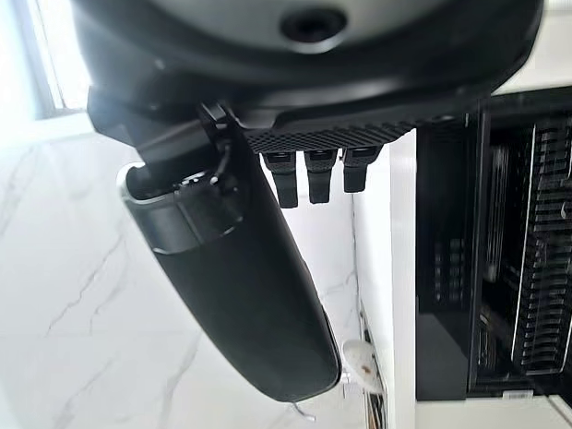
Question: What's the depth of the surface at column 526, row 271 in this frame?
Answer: about 19.2 in

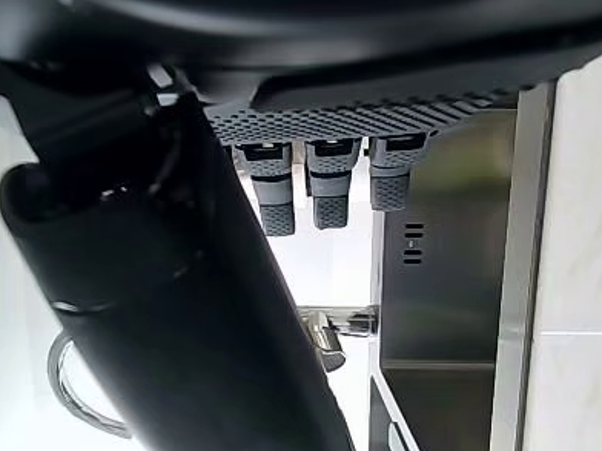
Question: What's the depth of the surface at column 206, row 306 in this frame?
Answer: about 2.3 in

